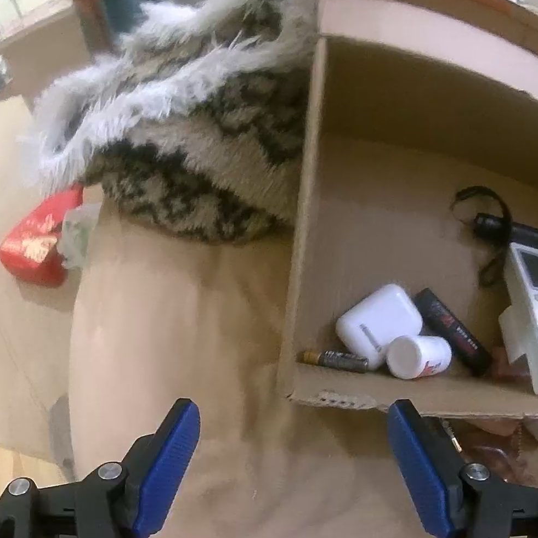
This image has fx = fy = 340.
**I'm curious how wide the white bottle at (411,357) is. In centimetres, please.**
roughly 2.4 centimetres

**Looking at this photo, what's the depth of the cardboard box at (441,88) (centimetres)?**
roughly 15.5 centimetres

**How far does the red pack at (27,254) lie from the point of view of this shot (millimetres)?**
roughly 650 millimetres

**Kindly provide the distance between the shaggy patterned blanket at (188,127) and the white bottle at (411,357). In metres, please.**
roughly 0.211 metres

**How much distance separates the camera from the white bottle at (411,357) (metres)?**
roughly 0.194 metres

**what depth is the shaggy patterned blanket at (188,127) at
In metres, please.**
roughly 0.200 metres

